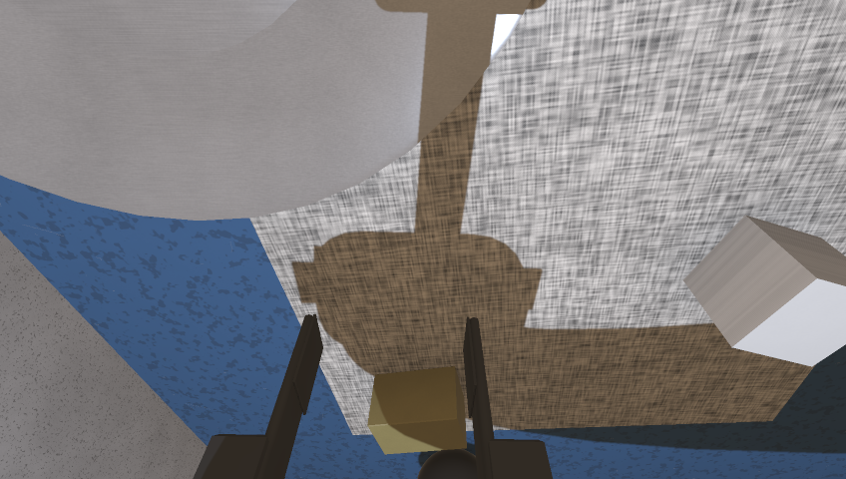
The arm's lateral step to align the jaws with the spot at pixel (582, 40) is 6 centimeters right.
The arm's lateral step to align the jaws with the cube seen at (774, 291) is 14 centimeters right.
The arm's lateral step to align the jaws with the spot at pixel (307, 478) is 9 centimeters left.
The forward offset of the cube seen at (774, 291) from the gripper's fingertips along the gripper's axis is 2 centimeters.
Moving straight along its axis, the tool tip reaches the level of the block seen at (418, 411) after 3 centimeters.
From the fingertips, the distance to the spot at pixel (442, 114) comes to 7 centimeters.
